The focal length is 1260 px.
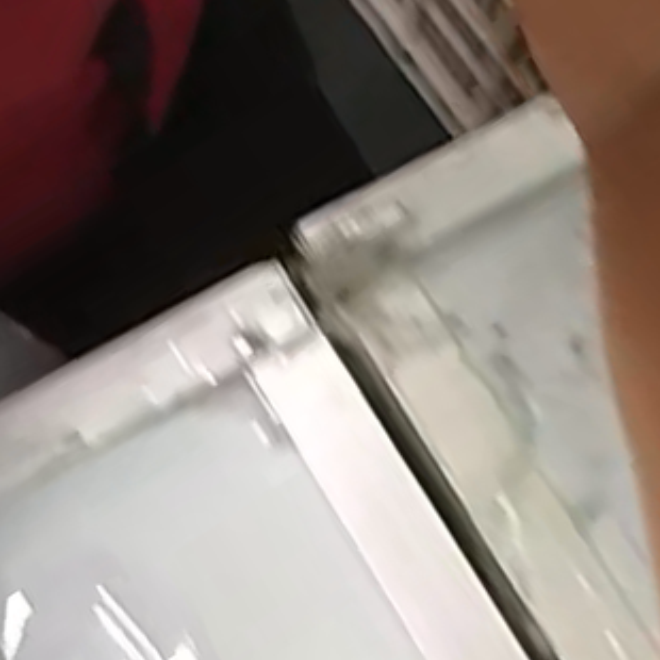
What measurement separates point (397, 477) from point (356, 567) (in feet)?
0.09

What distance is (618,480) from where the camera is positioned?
0.37 metres

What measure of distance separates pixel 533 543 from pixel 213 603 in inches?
3.61

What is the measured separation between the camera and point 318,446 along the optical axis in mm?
375

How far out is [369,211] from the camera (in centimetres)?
39.6

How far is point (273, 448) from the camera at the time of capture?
375 mm

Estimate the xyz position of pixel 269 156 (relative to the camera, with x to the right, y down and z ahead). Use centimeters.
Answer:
(-2.4, -7.0, 50.3)

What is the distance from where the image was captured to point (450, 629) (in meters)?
0.36

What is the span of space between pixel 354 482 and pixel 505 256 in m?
0.08

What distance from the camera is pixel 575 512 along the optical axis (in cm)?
37.0

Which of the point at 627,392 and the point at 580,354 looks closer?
the point at 627,392

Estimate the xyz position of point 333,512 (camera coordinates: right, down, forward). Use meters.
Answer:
(0.000, 0.052, 0.370)

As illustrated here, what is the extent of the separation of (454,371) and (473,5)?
0.69 m

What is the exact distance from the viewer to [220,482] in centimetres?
37.1

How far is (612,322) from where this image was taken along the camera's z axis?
0.872ft

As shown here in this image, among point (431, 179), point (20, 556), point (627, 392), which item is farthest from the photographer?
point (431, 179)

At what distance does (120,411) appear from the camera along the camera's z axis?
0.38 meters

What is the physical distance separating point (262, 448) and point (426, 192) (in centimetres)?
9.5

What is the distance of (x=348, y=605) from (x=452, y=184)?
0.435 ft

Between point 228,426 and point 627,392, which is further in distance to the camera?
point 228,426

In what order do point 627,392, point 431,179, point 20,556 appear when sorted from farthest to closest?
point 431,179 > point 20,556 > point 627,392

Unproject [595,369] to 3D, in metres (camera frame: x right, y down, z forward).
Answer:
(0.079, 0.011, 0.386)
